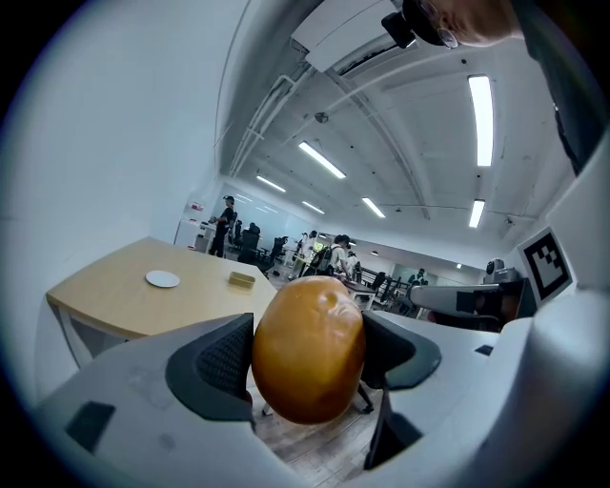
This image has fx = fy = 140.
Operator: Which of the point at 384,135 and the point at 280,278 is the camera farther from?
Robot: point at 280,278
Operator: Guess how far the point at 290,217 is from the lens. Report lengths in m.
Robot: 5.73
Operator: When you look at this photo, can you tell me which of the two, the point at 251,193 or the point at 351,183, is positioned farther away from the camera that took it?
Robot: point at 251,193
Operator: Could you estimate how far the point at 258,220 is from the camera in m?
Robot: 5.21
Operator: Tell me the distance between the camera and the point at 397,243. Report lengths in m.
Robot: 4.65
